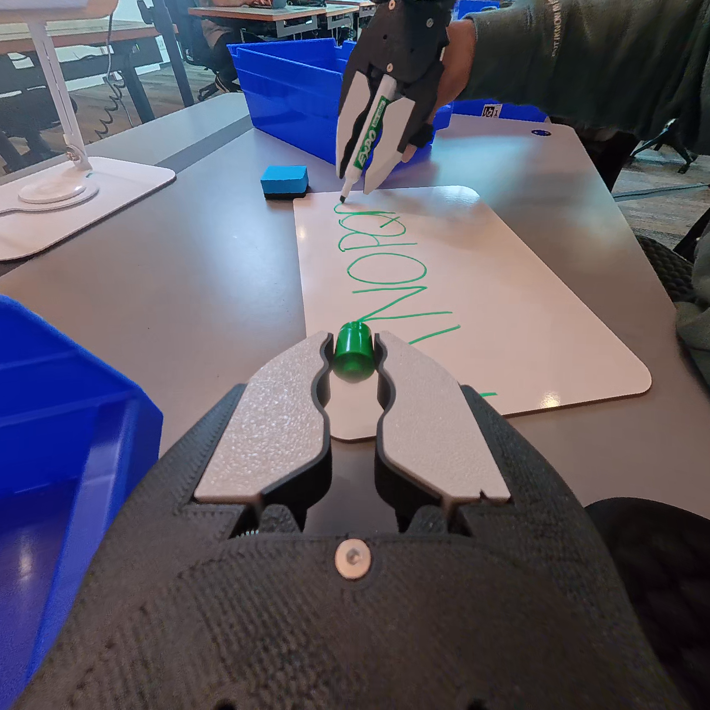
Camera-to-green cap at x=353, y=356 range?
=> 12.0 cm.
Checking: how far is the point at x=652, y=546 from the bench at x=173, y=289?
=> 33.6 cm.
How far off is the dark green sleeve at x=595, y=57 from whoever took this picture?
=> 28.8 cm.
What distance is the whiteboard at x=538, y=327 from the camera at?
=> 23.1 cm.
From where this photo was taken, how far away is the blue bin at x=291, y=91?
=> 41.0 cm.
